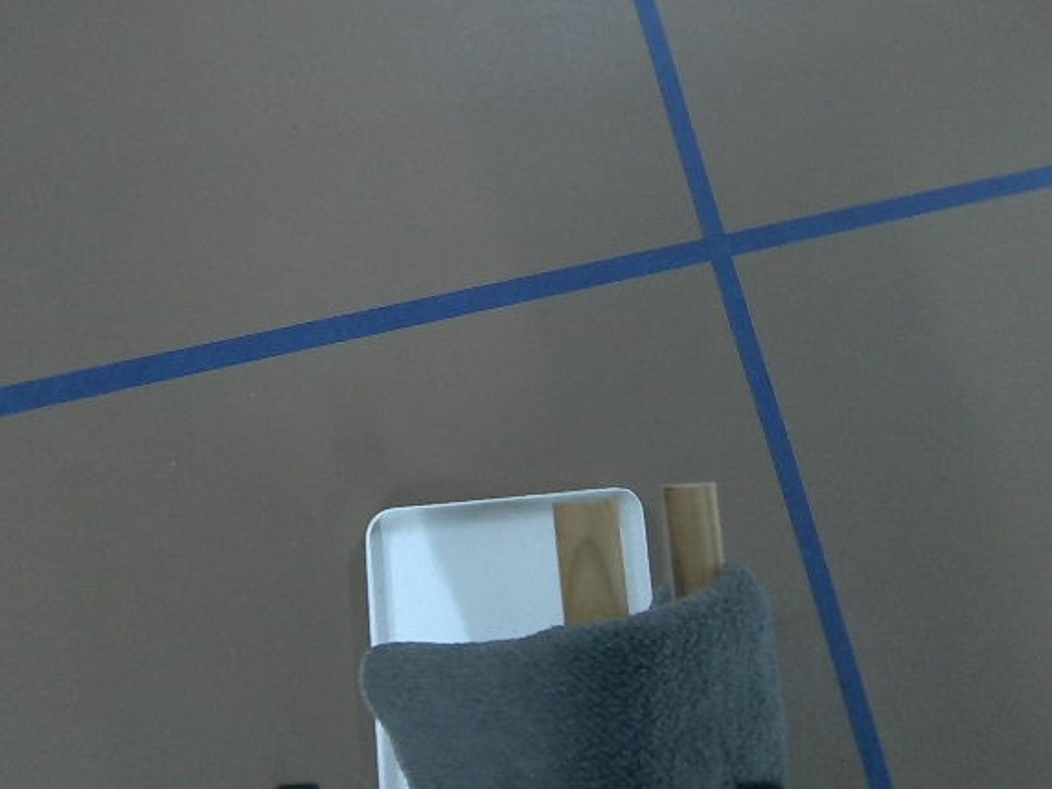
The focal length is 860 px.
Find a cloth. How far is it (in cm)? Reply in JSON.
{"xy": [661, 697], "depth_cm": 16.9}
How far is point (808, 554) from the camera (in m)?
0.35
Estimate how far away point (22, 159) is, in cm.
30.4
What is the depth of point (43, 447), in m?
0.29
